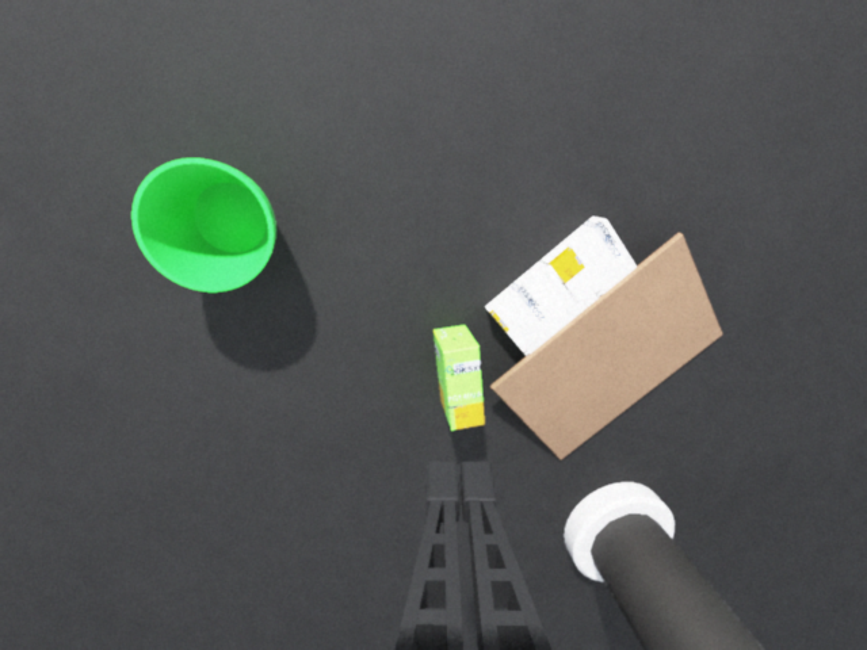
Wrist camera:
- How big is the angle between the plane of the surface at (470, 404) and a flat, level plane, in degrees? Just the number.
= 0
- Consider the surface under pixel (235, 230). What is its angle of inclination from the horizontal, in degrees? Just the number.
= 0
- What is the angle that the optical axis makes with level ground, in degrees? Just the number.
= 69
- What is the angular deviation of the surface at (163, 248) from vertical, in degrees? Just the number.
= 8
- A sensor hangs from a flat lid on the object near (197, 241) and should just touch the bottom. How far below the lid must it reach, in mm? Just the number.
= 45
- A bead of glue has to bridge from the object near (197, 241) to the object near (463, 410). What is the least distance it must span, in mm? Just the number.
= 108
